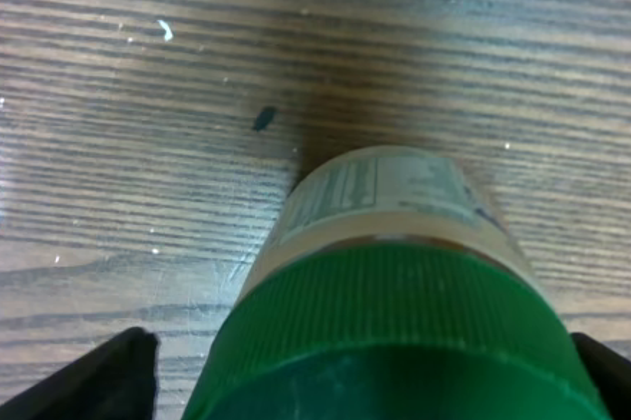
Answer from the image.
What's the left/right, up/down, in/out move that gets the jaws onto the green lid (cm)? Round it. Right 0 cm, up 3 cm, back 3 cm
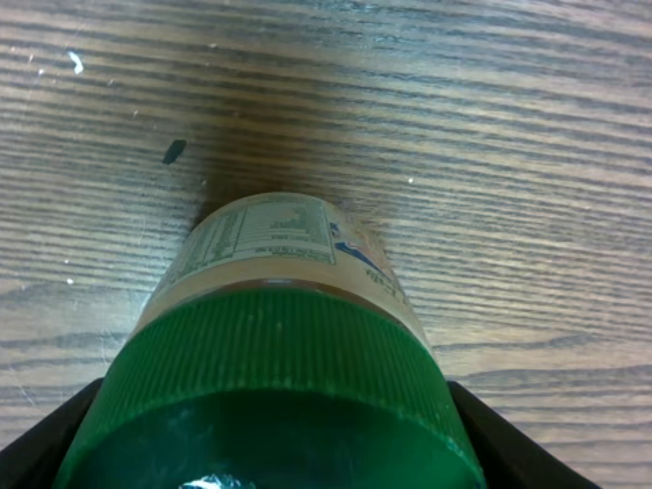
What's the left/right, up/down, in/out move that gets the jaws onto the green lid (cm)? Round it. Left 0 cm, up 3 cm, back 3 cm
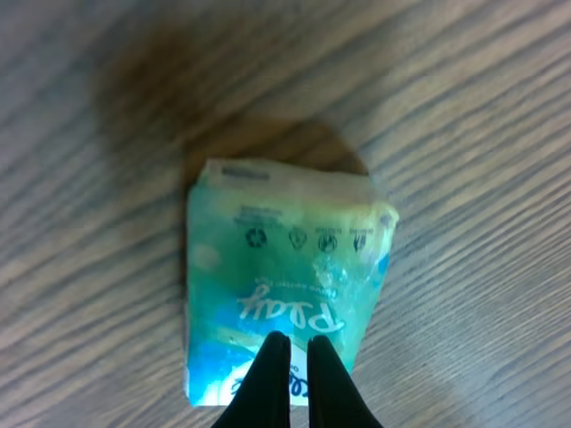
What's the left/right, up/down, in/out move that gets the jaws onto the packet (cm)? Round it. Left 0 cm, up 3 cm, forward 1 cm
